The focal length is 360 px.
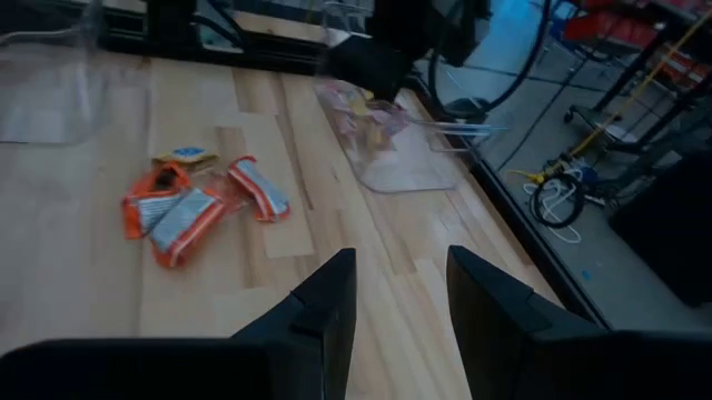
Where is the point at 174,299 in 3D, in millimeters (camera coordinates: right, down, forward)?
(-133, 70, 258)

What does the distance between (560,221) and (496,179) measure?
171.2 cm

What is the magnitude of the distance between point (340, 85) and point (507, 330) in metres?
0.48

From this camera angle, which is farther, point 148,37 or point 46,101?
point 148,37

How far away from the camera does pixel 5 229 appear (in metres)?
0.25

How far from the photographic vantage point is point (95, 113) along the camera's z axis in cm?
35.1

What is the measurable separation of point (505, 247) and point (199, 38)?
1.502 ft

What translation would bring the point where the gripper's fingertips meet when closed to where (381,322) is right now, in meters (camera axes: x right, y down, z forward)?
(0.007, 0.081, 0.189)

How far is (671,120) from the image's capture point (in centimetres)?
252.7

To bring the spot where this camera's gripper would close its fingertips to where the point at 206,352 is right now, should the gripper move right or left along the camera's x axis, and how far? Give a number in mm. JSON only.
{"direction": "left", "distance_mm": 26}

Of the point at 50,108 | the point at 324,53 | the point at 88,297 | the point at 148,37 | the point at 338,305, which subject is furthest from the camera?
the point at 324,53

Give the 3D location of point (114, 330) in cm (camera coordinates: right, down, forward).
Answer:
(-15.9, 8.4, 23.2)

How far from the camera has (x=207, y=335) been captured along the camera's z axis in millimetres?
249

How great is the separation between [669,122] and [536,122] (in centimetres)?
85.7

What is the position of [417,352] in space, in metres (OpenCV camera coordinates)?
(0.047, 0.122, 0.291)

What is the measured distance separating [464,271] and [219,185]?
0.29 meters

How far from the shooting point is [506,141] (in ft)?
8.04

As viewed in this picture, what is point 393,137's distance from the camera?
492 millimetres

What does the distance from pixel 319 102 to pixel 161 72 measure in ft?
0.64

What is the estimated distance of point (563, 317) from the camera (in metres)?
0.06

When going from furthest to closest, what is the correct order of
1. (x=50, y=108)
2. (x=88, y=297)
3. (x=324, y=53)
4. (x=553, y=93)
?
(x=553, y=93), (x=324, y=53), (x=50, y=108), (x=88, y=297)

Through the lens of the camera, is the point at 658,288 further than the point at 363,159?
Yes

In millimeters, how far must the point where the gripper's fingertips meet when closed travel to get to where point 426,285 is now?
245

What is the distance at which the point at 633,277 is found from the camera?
187.1 centimetres

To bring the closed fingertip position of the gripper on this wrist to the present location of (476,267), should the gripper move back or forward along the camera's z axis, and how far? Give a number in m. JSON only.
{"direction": "back", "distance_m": 0.020}

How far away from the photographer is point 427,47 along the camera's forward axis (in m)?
0.34
